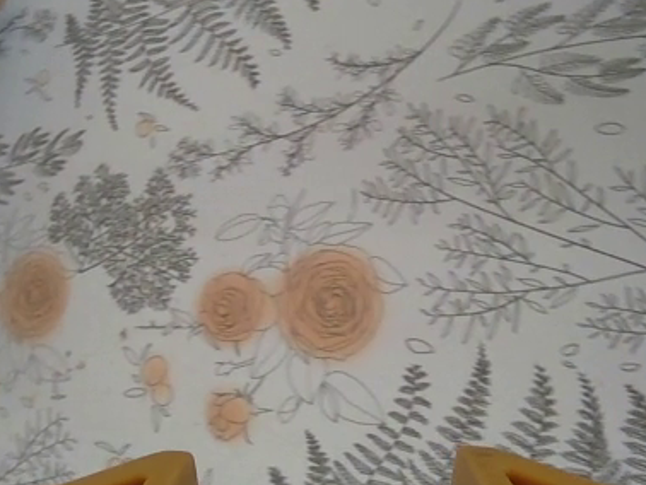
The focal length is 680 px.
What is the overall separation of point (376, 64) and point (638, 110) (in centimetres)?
9.0

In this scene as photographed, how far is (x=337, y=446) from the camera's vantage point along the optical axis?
0.228m

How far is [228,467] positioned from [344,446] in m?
0.048

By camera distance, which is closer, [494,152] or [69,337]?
[494,152]

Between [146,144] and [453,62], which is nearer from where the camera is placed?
[453,62]

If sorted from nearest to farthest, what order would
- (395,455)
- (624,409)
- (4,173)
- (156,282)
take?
(624,409) → (395,455) → (156,282) → (4,173)

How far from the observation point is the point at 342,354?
9.14 inches

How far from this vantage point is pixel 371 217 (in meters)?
0.235

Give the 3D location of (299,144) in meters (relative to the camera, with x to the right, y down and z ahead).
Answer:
(-0.009, -0.037, 0.252)

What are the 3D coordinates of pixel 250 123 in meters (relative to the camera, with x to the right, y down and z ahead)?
(-0.028, -0.047, 0.264)

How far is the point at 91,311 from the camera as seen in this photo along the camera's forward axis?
0.286m

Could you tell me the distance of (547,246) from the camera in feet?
0.681

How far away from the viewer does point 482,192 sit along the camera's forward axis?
21.9 cm

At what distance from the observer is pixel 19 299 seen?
306 millimetres

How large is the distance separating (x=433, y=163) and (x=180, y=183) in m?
0.106

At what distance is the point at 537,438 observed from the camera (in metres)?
0.201

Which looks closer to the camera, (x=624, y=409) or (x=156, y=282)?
(x=624, y=409)

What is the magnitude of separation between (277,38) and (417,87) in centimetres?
6.5

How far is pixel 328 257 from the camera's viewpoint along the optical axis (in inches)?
9.46

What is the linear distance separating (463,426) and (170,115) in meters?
0.171

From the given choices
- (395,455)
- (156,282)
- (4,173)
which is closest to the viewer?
(395,455)

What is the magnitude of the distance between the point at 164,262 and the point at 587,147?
16.4 centimetres

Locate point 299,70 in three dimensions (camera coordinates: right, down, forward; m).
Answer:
(-0.009, -0.066, 0.257)
